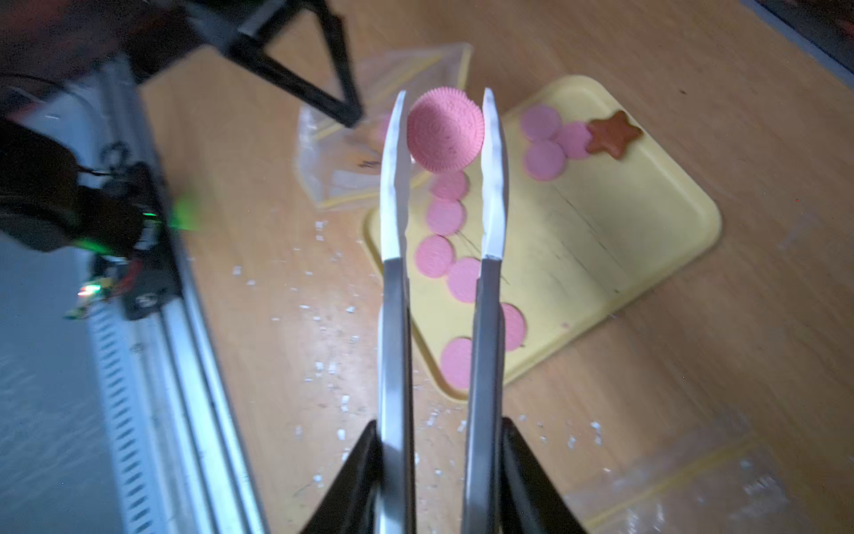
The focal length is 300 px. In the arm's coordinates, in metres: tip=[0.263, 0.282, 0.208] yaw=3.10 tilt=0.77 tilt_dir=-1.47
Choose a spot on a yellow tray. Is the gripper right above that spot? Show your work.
Yellow tray: pixel (603, 228)
Spot straight below the gripper: (434, 434)
Offset right in the picture ≈ 0.143 m
Offset up in the picture ≈ 0.140 m
Picture right, in the arm's axes = (cos(yaw), sin(yaw)) = (cos(3.10), sin(3.10)) = (-0.999, 0.042)
Picture up, in the arm's axes = (-sin(yaw), cos(yaw)) = (-0.042, -0.999)
Move = offset right × picture right + offset up × picture up = 0.143 × (-0.999, 0.042) + 0.140 × (-0.042, -0.999) = (-0.149, -0.134) m
New position = tip + move = (0.263, 0.282) + (-0.149, -0.134) = (0.114, 0.148) m
Length of the move = √((-0.149)² + (-0.134)²) = 0.200 m
Lined up (within 0.02 m)? 0.200 ≥ 0.02, so no
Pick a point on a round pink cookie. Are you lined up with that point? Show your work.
Round pink cookie: pixel (544, 156)
Spot straight below the gripper: (434, 434)
Offset right in the picture ≈ 0.094 m
Offset up in the picture ≈ 0.220 m
Picture right, in the arm's axes = (cos(yaw), sin(yaw)) = (cos(3.10), sin(3.10)) = (-0.999, 0.042)
Picture up, in the arm's axes = (-sin(yaw), cos(yaw)) = (-0.042, -0.999)
Move = offset right × picture right + offset up × picture up = 0.094 × (-0.999, 0.042) + 0.220 × (-0.042, -0.999) = (-0.103, -0.216) m
New position = tip + move = (0.263, 0.282) + (-0.103, -0.216) = (0.160, 0.066) m
Length of the move = √((-0.103)² + (-0.216)²) = 0.239 m
Lined up (within 0.02 m)? 0.239 ≥ 0.02, so no
